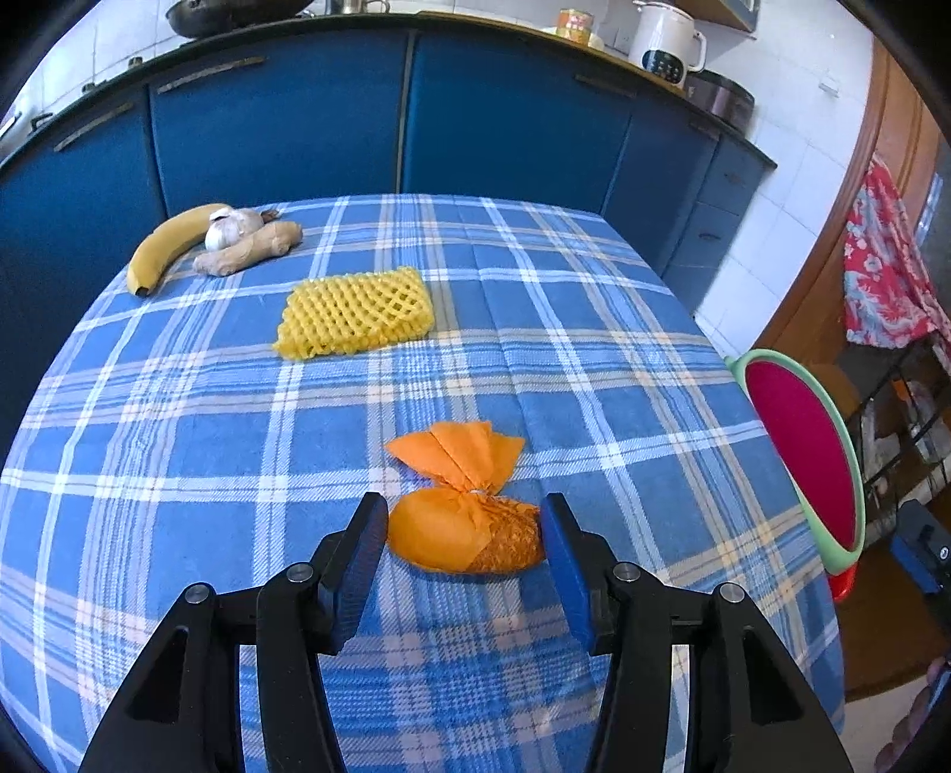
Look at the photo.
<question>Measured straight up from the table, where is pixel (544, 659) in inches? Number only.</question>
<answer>0</answer>
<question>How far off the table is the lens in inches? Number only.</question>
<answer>5</answer>
